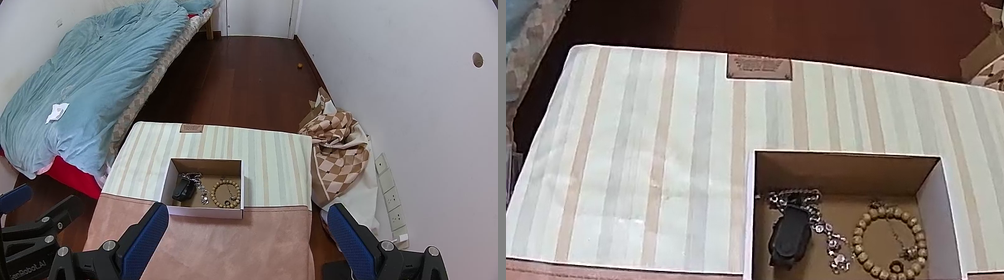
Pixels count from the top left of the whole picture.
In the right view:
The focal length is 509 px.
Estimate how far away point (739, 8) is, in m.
1.296
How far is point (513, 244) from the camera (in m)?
0.467
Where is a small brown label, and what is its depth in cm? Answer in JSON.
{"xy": [760, 69], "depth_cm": 57.8}
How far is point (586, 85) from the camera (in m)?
0.572
